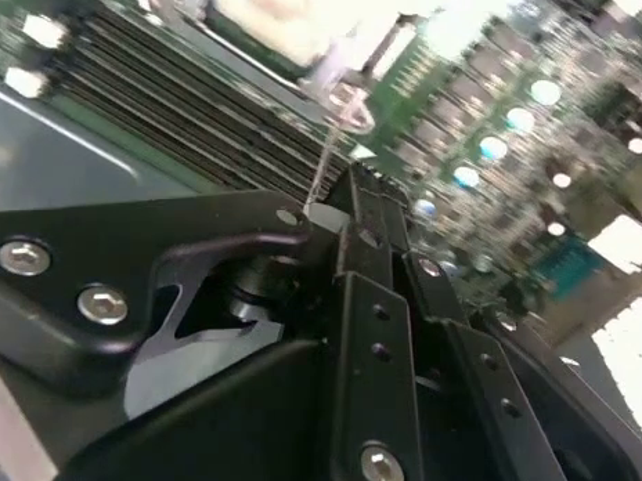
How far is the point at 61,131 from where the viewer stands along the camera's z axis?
20.5 cm

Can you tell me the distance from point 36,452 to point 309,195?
164 mm

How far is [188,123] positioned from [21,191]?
0.070 metres

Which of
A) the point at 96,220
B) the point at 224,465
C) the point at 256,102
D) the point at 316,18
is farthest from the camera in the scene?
the point at 256,102

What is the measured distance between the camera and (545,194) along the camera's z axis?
0.219m

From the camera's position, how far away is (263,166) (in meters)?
0.216

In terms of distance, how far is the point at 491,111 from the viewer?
0.200 m

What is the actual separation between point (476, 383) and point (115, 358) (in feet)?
0.175

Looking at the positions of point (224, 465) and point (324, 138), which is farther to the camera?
point (324, 138)

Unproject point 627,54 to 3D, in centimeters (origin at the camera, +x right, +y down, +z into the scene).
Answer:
(10.7, -6.5, 18.7)

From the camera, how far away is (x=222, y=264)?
0.346 ft

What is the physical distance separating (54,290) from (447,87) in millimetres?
161

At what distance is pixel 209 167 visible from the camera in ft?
0.714

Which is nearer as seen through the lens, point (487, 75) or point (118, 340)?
point (118, 340)

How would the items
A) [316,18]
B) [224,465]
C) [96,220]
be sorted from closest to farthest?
[224,465], [96,220], [316,18]

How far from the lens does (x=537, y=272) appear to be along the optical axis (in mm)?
239

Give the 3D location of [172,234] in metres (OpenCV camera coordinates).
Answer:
(-0.024, -0.001, 0.089)

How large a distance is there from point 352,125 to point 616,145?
0.101m

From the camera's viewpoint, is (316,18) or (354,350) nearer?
(354,350)

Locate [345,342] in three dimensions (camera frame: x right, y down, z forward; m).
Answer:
(0.004, 0.015, 0.081)

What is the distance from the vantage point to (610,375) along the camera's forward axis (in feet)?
0.642

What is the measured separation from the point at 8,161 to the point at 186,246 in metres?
0.156

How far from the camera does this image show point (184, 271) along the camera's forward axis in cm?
9.0
